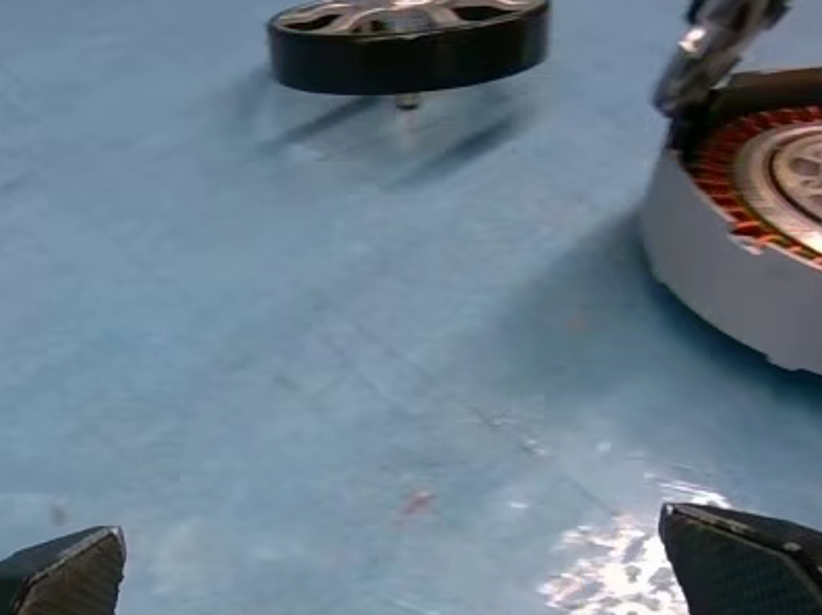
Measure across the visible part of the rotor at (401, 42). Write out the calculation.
Actual span: about 8.0 cm
Endpoints: (268, 42), (547, 42)
Apparent span = 547 - 268 = 279 px
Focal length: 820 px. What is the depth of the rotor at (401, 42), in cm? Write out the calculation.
Depth = focal length * actual span / apparent span = 820 * 8.0 / 279 = 23.5 cm
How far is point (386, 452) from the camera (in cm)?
17.5
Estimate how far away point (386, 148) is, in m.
0.246
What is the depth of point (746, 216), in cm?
17.9
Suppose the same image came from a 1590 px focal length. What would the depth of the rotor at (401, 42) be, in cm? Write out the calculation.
Depth = focal length * actual span / apparent span = 1590 * 8.0 / 279 = 45.6 cm
